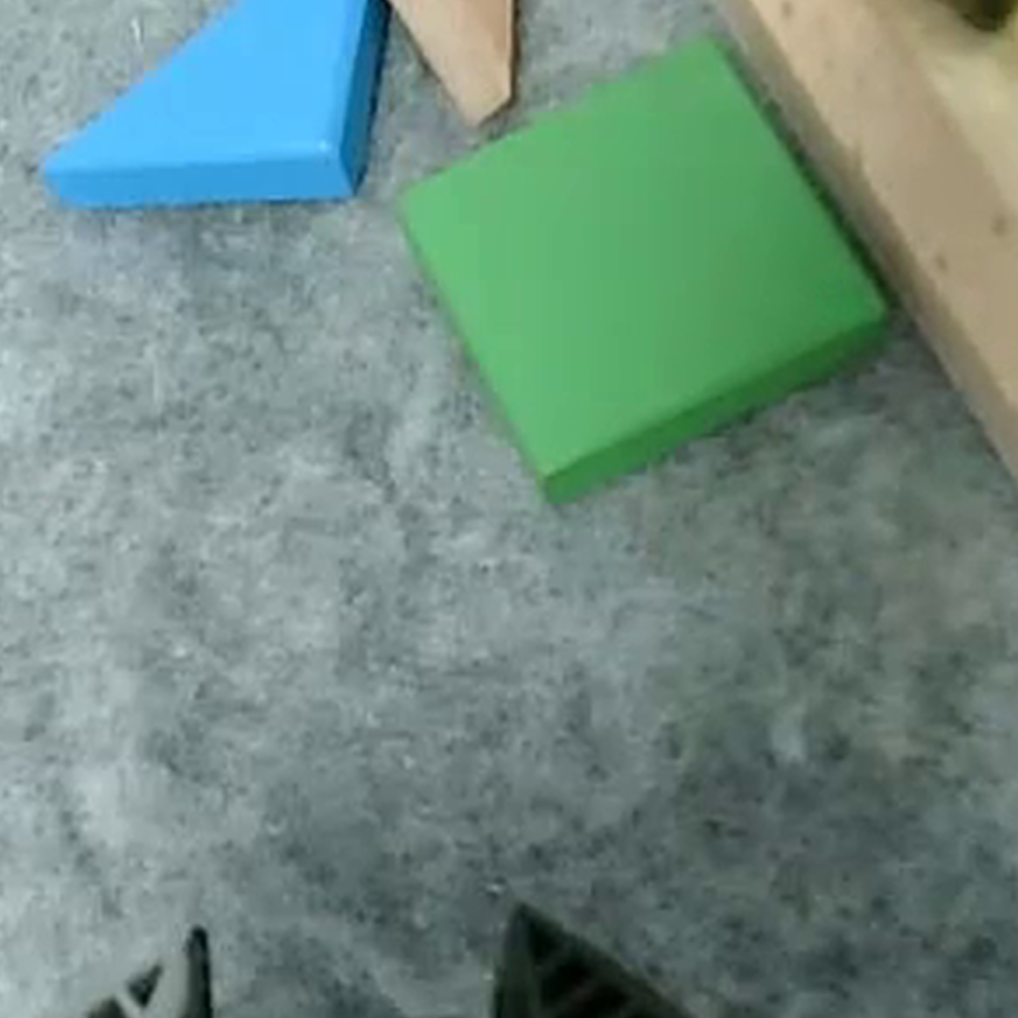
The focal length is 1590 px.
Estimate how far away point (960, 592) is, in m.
0.14
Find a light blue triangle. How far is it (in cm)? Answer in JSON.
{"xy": [236, 96], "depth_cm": 16.3}
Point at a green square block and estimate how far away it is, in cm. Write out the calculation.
Pixel: (645, 260)
Edges: (472, 360), (811, 176)
Size in the image = sqrt((811 - 472)^2 + (360 - 176)^2) = 386 px
Real size ≈ 3.4 cm
Depth = focal length * real size / size in the image = 1590 * 3.4 / 386 = 14.0 cm
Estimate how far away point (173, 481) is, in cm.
16.0
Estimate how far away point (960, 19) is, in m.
0.14
